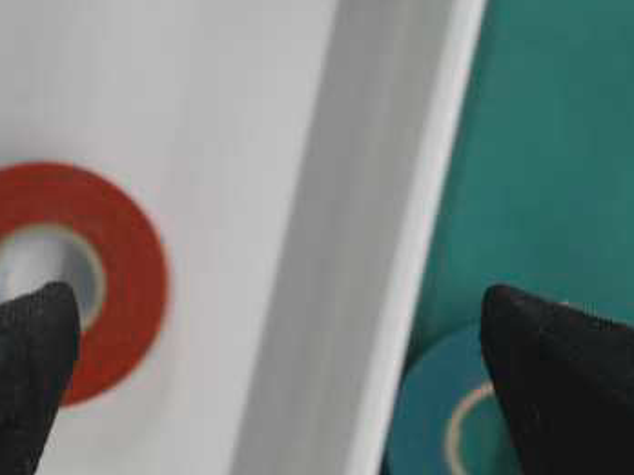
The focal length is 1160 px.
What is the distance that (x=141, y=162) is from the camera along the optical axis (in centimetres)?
35.6

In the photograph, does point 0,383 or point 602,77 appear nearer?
point 0,383

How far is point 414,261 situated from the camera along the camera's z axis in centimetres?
32.2

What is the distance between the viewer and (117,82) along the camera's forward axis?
35.7cm

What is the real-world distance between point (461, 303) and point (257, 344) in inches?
2.49

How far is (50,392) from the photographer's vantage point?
0.156 m

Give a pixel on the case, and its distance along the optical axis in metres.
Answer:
[243, 39], 0.359 metres

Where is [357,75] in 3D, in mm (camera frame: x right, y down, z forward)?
(13, -50, 360)

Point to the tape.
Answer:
(124, 241)

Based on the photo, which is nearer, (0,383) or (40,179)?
(0,383)

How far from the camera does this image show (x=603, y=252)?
35.3 centimetres

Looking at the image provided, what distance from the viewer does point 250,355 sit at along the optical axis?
1.168ft

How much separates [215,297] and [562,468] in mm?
225

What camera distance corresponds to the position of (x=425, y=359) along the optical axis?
0.334 meters

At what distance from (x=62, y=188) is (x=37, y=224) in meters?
0.013

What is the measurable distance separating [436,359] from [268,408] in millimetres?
56

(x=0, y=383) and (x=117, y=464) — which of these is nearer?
(x=0, y=383)

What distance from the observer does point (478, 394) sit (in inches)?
13.20

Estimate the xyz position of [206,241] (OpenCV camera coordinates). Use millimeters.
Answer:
(-34, 1, 356)
